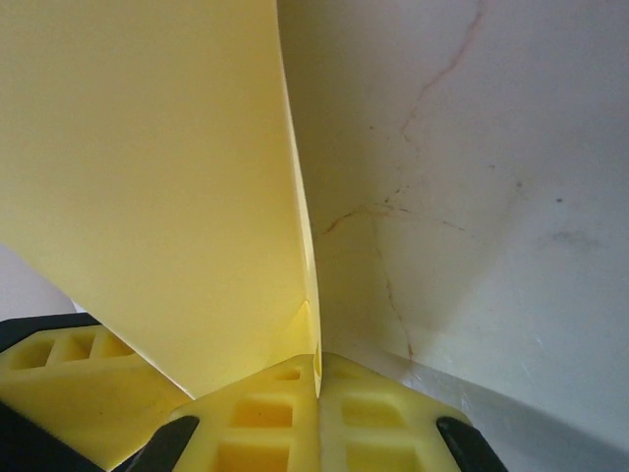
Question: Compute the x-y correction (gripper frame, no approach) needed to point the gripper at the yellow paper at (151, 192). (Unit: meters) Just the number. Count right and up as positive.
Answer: -0.040, 0.040

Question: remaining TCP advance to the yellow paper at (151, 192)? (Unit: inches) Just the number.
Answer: 0.7

